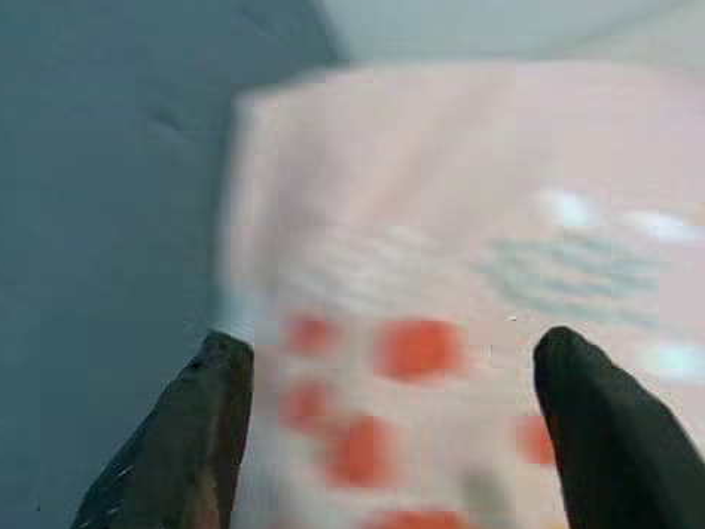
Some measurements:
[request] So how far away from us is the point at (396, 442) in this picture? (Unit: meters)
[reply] About 0.186 m.
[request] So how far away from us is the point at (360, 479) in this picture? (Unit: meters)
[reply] About 0.183 m.
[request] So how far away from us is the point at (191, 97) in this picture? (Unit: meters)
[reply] About 0.370 m.
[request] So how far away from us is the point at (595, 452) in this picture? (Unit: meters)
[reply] About 0.084 m.
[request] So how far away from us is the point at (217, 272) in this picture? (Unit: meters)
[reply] About 0.331 m.
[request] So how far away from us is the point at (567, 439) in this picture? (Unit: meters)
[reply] About 0.095 m.
